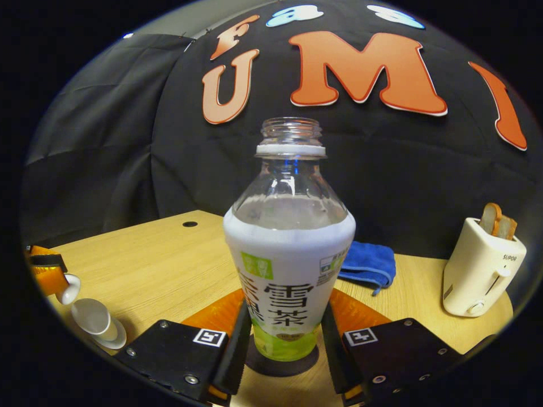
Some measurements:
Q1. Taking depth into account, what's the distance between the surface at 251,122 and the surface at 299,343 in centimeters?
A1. 48.8 centimeters

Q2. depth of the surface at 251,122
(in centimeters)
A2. 42.5 centimeters

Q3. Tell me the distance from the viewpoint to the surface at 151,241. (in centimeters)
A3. 41.7 centimeters

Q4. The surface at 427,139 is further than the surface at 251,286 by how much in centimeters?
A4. 14.6 centimeters

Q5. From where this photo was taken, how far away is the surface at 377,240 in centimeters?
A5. 34.4 centimeters

